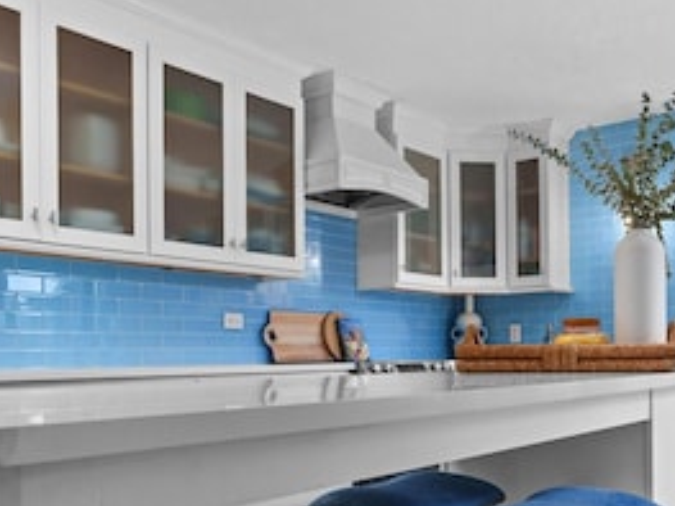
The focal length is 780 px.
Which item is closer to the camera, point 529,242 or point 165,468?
point 165,468

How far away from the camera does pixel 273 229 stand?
3.86 m

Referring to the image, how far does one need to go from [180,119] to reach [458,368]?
6.68 ft

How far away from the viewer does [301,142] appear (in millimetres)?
4066

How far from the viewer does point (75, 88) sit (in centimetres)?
321

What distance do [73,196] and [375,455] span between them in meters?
2.42

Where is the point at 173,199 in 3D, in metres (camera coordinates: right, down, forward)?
(-0.68, -0.21, 3.46)

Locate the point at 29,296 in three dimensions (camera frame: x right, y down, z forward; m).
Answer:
(-1.23, 0.20, 3.32)

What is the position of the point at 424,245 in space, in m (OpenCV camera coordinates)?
(0.54, -0.03, 4.77)

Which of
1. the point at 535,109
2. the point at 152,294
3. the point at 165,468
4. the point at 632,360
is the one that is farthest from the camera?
the point at 535,109

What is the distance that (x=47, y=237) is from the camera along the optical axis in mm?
3028

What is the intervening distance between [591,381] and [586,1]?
7.91 feet

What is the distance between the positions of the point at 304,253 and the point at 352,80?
1024 mm

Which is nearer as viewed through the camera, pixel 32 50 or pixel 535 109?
pixel 32 50

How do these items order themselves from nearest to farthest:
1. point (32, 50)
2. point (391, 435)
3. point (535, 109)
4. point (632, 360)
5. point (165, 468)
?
1. point (165, 468)
2. point (391, 435)
3. point (632, 360)
4. point (32, 50)
5. point (535, 109)

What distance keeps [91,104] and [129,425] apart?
2722 mm

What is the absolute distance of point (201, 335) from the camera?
153 inches

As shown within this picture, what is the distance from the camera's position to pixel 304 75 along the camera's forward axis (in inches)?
165

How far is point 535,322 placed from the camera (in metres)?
5.26

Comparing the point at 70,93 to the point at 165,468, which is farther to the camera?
the point at 70,93

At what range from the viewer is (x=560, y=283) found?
490 centimetres

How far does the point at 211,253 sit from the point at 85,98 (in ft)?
2.57

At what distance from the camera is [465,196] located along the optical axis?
16.6 feet
